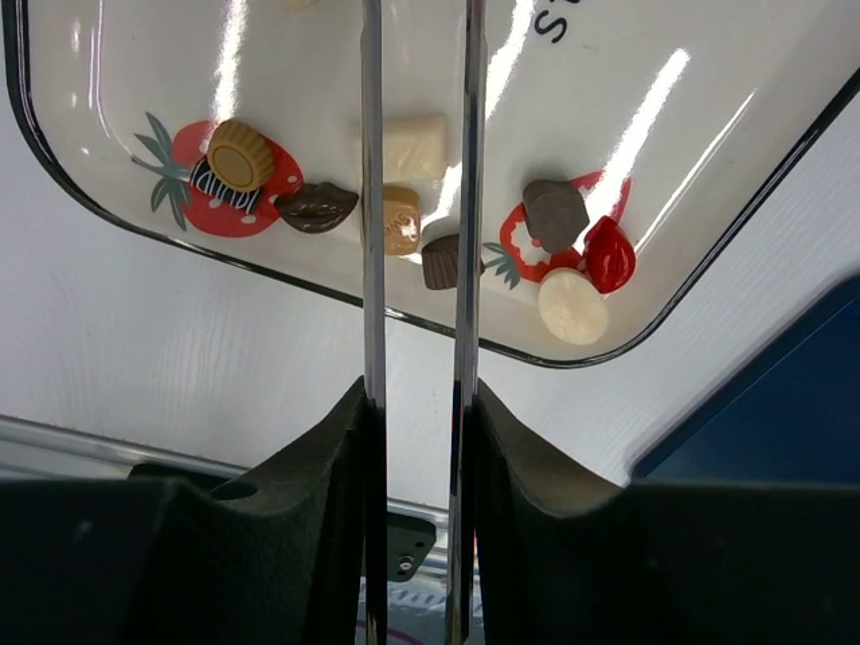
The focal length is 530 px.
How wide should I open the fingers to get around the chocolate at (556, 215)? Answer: Approximately 0.9 in.
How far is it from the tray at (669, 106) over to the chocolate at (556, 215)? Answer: 2.2 in or so.
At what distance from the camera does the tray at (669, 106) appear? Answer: 7.6 in.
